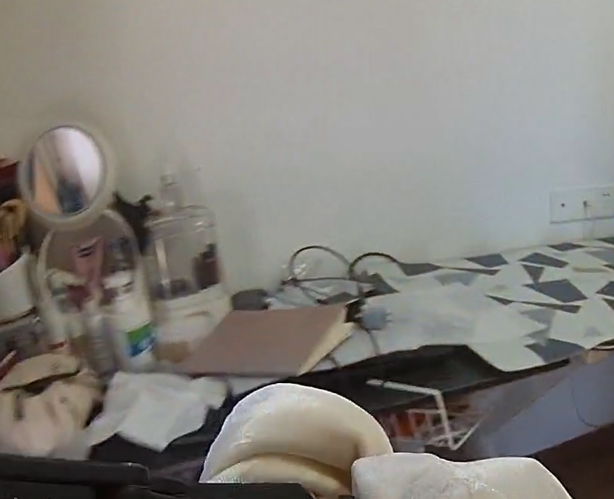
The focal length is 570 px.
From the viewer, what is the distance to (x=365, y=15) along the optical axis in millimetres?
1362

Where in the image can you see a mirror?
[68, 172]

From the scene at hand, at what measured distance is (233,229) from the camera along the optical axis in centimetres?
135.3

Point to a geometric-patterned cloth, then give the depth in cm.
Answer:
[608, 296], 111.6 cm

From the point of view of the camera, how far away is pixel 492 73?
147.0 cm

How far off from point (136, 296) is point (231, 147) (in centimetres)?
41.9

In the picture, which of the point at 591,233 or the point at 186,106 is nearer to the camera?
the point at 186,106

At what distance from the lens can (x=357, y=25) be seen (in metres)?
1.361

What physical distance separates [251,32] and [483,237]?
0.806m

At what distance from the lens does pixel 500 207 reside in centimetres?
153.4

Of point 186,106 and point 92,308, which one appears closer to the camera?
point 92,308

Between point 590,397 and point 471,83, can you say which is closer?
point 471,83

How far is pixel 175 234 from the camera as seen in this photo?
114.3 cm

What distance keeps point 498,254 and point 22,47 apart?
1.322 metres

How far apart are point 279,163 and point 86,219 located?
0.460 metres

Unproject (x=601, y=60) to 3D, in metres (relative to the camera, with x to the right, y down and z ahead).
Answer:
(0.860, -0.618, 1.551)

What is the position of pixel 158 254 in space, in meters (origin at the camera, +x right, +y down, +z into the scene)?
(-0.295, 0.004, 1.138)

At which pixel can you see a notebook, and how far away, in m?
(273, 339), 0.984 m

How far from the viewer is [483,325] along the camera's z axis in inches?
40.49

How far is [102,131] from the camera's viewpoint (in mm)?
1246
